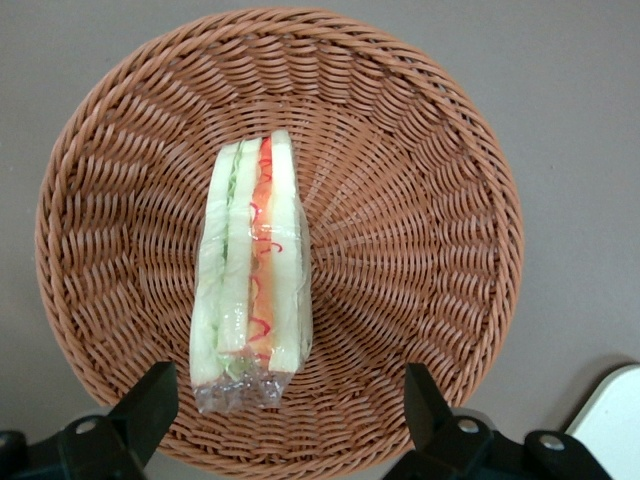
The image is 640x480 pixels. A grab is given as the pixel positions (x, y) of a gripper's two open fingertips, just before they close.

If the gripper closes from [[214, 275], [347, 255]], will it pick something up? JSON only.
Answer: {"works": false, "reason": "finger_hits_object"}

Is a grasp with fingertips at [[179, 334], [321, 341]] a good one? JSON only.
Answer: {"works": true}

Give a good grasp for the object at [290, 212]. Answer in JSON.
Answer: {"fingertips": [[183, 313], [319, 299]]}

